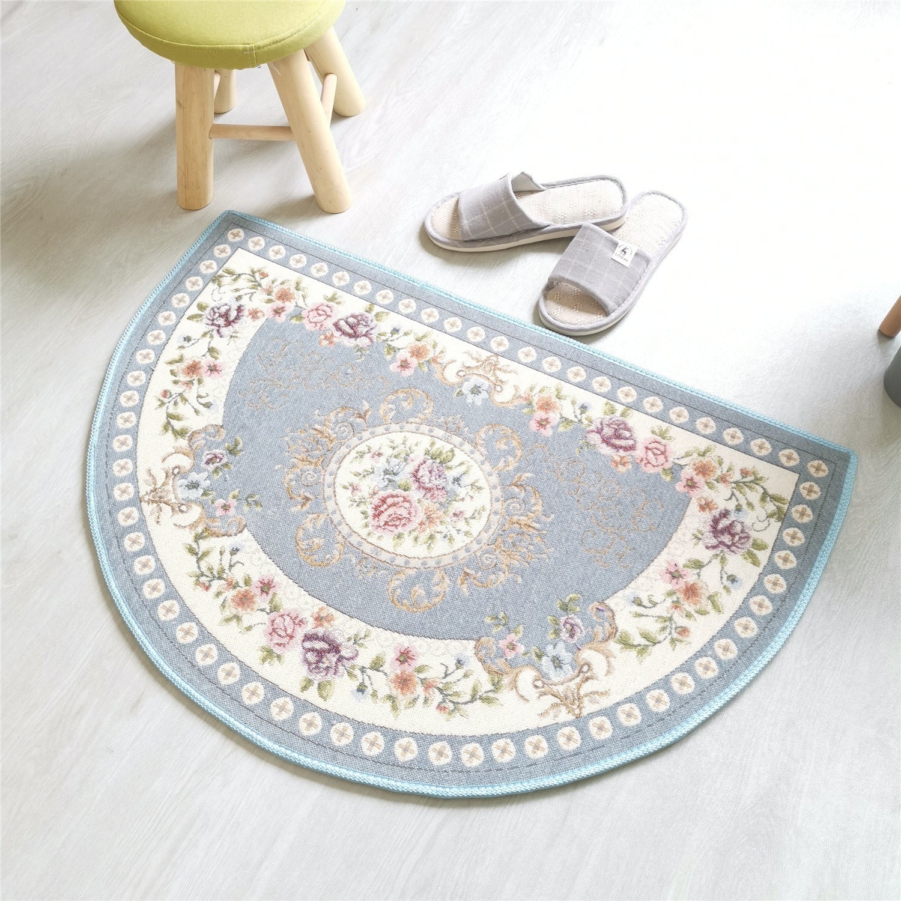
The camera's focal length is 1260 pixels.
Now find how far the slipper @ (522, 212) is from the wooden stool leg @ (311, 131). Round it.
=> ~0.3m.
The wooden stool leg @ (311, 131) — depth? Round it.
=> ~1.6m.
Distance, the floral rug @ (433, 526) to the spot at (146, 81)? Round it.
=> ~0.8m.
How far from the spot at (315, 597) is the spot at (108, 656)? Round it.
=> ~0.2m.
